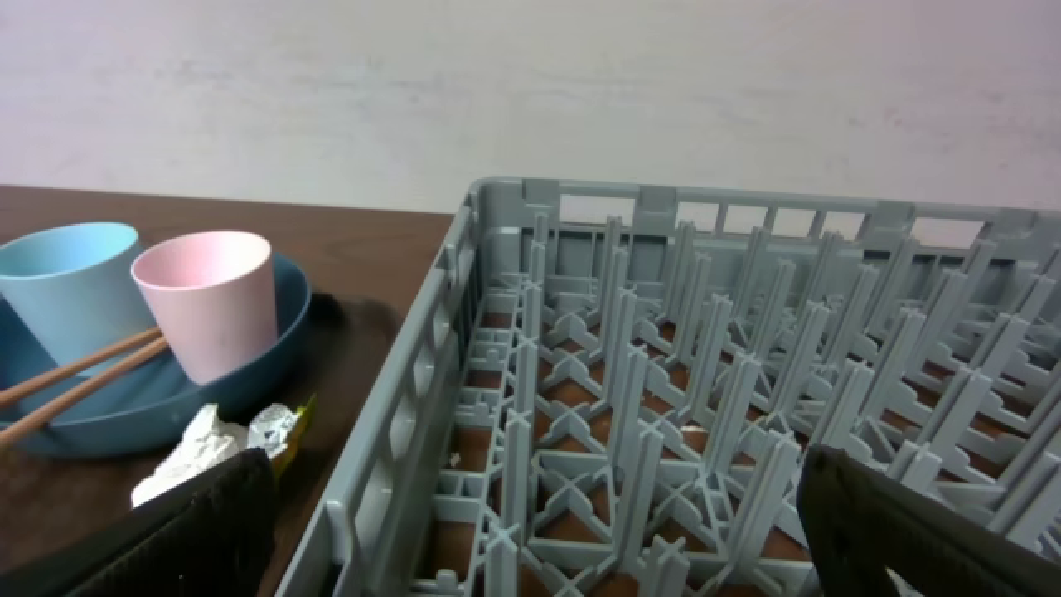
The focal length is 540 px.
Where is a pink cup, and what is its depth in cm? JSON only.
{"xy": [234, 305], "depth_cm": 31.0}
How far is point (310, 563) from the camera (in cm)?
15.7
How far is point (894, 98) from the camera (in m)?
0.50
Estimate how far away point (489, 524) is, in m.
0.26
